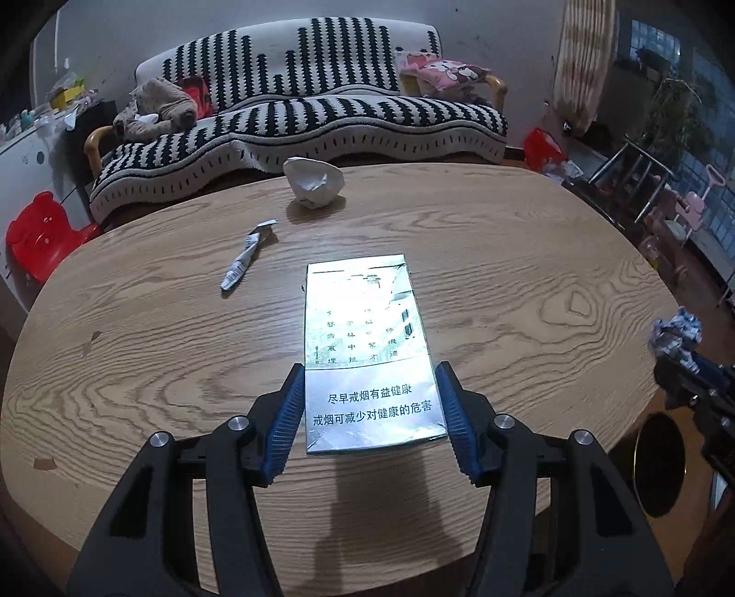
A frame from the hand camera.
**Question:** If this photo were printed on thin paper and viewed through the back against a light, would the twisted small wrapper appear to the right or left of the silver cigarette pack?
[A] right
[B] left
**Answer:** A

**Question:** Which side of the silver cigarette pack, right or left, should a spoon go if it must sit between the silver cigarette pack and the twisted small wrapper in the picture?
[A] left
[B] right
**Answer:** A

**Question:** Pulled directly away from the camera, would the twisted small wrapper lead the way ahead of the silver cigarette pack?
[A] yes
[B] no
**Answer:** A

